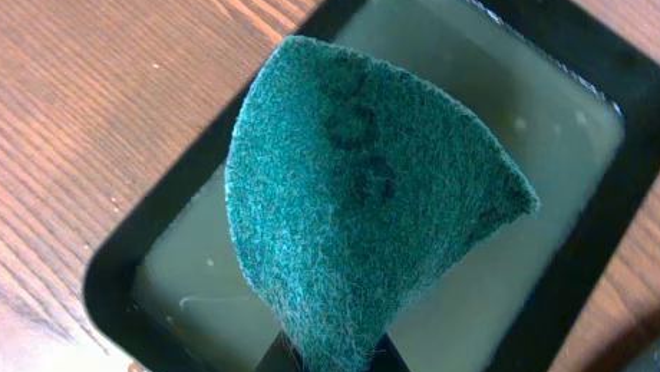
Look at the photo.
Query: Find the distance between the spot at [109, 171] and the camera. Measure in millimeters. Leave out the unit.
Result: 241
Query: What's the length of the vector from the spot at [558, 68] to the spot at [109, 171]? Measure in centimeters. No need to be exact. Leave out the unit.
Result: 26
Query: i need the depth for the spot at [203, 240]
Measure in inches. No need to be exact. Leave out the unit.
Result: 9
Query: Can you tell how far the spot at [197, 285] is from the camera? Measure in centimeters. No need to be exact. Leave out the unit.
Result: 23
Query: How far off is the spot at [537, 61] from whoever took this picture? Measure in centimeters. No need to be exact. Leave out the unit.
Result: 28
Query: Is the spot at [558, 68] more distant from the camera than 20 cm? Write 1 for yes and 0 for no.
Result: 1
